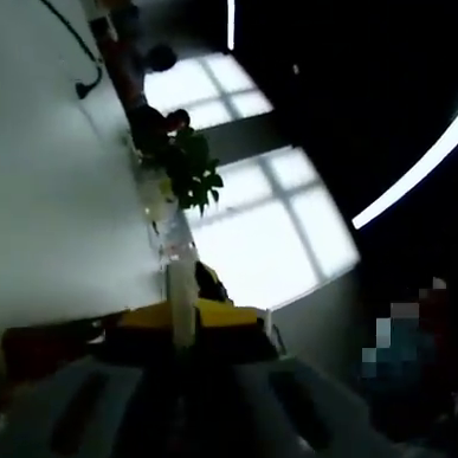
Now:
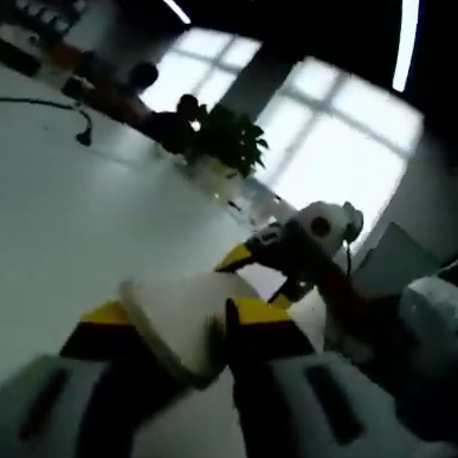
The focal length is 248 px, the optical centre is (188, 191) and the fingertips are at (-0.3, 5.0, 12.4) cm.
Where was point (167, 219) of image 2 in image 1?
[90, 206]
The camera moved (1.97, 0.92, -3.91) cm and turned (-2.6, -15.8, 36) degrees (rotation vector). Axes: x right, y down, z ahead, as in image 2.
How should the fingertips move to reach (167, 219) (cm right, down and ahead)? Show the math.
Same point in image 1: (90, 206)
Lens distortion: too large to triangulate
Depth ≈ 38.1 cm
Right of the camera = (x - centre x) · depth / focal length = (167 - 188) · 38.1 / 248 = -3.2 cm
Down from the camera = (y - centre y) · depth / focal length = (219 - 191) · 38.1 / 248 = 4.3 cm
From the fingertips = (right, down, depth) - fingertips = (-3.2, 4.3, 38.1) - (-0.3, 5.0, 12.4) = (-2.9, -0.7, 25.7) cm
Is that point where the fingertips would close? no
